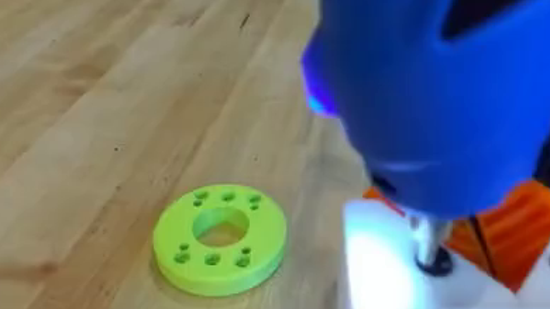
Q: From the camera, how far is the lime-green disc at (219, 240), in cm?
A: About 36.3 cm.
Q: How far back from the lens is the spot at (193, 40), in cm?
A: About 61.6 cm.
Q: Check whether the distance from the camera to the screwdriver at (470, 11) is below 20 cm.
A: Yes.
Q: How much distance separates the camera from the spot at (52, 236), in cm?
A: About 37.6 cm.
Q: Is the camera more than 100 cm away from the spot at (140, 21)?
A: No.
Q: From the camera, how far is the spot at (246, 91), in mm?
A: About 527 mm.
